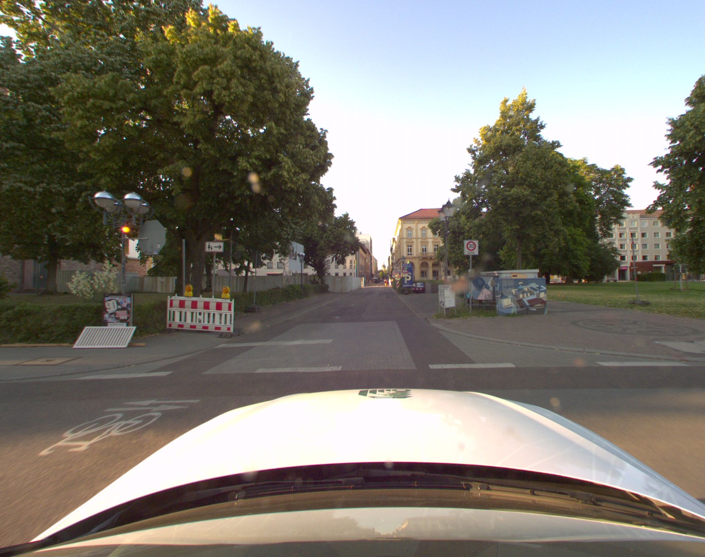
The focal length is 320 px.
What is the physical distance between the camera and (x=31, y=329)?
882cm

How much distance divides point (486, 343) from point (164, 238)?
8474 millimetres

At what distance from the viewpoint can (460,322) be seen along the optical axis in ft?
36.0

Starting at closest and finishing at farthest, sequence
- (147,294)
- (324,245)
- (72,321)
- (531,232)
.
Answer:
(72,321) < (531,232) < (324,245) < (147,294)

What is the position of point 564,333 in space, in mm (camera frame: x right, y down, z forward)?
(5711, 1463, 8142)

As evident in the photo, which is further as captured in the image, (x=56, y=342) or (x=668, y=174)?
(x=668, y=174)

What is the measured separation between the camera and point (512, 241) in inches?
1078

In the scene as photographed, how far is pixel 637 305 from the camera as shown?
12.7 metres

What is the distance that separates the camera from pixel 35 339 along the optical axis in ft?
29.0

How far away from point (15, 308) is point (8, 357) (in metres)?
1.87

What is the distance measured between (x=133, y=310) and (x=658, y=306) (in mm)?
18352

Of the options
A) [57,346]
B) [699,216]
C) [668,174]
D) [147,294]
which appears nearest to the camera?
[57,346]

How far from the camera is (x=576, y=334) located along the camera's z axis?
796 cm

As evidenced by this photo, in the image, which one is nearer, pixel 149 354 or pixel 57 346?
pixel 149 354

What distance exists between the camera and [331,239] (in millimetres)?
33945

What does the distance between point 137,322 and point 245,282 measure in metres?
30.8

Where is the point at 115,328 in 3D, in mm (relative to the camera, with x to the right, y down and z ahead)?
(-5813, 1196, 8531)

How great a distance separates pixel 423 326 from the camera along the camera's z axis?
1048 centimetres

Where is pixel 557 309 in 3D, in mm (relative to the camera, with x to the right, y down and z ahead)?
(9417, 1391, 13867)

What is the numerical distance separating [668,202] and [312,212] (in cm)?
1624

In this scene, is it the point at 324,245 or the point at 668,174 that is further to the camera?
the point at 324,245

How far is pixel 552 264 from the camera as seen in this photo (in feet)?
104

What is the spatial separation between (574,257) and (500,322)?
82.4 feet
